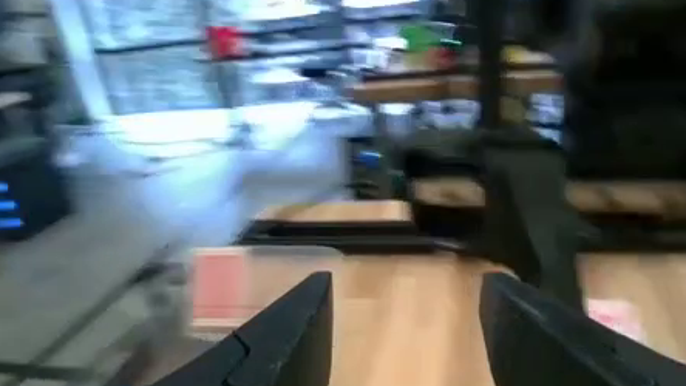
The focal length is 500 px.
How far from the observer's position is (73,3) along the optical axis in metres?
4.859

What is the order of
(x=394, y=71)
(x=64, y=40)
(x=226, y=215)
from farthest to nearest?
(x=64, y=40), (x=226, y=215), (x=394, y=71)

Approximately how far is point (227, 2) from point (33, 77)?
1.777m

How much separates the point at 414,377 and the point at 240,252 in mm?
251

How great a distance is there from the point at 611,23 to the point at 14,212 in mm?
3874

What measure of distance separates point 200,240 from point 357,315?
2558 millimetres

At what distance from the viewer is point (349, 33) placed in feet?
14.940

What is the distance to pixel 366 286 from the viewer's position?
25.79 inches

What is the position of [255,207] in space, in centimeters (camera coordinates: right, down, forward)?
(-57.6, 10.0, 336.1)

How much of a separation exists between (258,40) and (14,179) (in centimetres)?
236.5

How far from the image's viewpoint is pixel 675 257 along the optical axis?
60.0 centimetres

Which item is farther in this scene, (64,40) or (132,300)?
(64,40)

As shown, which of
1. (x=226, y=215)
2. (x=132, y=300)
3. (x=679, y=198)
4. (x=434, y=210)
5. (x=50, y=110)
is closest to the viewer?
(x=679, y=198)

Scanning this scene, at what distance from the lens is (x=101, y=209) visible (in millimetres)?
3798

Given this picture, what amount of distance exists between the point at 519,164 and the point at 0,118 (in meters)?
4.717

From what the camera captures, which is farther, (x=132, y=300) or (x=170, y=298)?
(x=132, y=300)

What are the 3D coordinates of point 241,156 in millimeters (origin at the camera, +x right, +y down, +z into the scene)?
(-904, -322, 4571)

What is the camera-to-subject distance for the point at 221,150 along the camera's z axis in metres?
4.898

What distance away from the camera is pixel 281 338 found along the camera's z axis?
0.240 ft

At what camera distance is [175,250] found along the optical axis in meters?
2.914

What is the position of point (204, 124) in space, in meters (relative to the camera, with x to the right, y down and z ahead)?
(-1.399, -0.694, 5.189)

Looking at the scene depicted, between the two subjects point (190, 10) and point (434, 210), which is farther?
point (190, 10)

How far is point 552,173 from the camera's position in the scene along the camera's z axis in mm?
176
